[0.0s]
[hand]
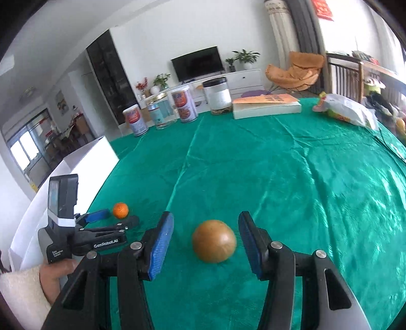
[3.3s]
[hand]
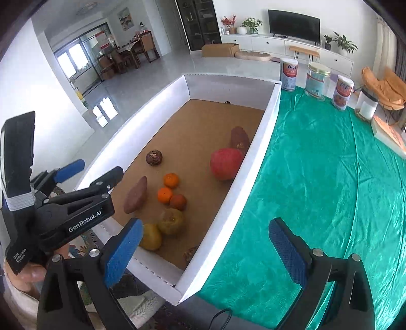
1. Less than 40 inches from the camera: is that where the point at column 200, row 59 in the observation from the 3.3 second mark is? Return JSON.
{"result": false}
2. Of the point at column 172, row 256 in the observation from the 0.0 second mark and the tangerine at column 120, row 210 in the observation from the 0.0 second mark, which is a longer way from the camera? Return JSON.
{"result": "tangerine at column 120, row 210 in the observation from the 0.0 second mark"}
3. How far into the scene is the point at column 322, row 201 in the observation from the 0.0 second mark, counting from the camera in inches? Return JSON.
{"result_in": 6.2}
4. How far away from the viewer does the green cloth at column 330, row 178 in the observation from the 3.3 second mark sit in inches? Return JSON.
{"result_in": 10.0}
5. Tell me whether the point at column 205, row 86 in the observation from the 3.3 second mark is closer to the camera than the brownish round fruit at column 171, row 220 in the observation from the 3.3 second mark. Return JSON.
{"result": false}
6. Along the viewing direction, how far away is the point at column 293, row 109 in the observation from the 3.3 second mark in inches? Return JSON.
{"result_in": 15.4}
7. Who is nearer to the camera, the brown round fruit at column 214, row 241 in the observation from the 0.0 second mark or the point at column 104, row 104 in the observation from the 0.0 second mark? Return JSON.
{"result": "brown round fruit at column 214, row 241 in the observation from the 0.0 second mark"}
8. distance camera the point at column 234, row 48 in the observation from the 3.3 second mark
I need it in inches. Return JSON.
{"result_in": 83.7}
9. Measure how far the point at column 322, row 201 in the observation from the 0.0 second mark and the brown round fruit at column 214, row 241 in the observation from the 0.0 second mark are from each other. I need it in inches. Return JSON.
{"result_in": 5.9}
